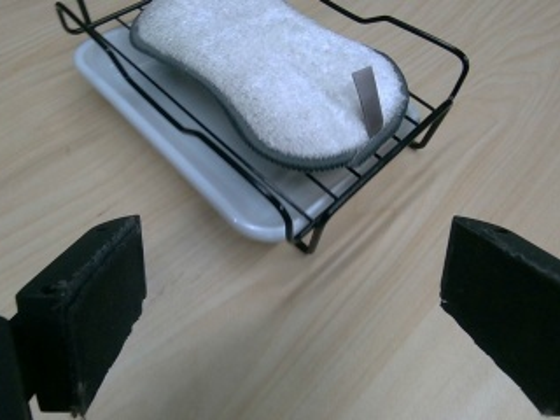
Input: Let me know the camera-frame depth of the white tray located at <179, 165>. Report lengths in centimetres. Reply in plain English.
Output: The white tray located at <179, 165> is at a depth of 19.1 cm.
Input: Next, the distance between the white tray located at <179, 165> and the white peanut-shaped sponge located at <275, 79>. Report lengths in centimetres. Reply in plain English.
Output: The white tray located at <179, 165> and the white peanut-shaped sponge located at <275, 79> are 6.5 cm apart.
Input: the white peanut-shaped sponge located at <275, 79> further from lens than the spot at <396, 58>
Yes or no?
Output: No.
